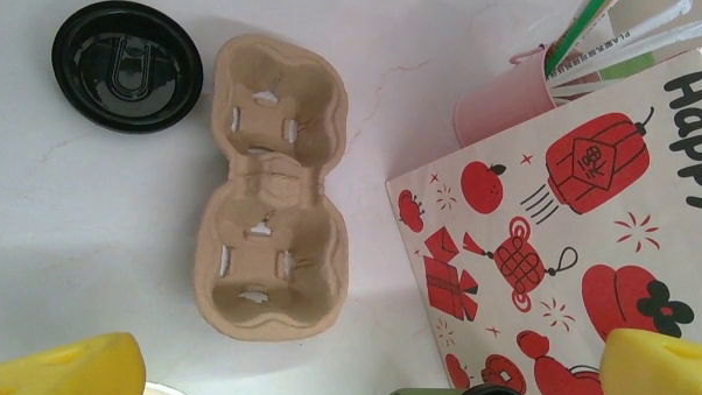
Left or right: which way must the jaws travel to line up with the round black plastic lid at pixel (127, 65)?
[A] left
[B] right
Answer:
A
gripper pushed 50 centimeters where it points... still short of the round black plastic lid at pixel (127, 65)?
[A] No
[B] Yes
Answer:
A
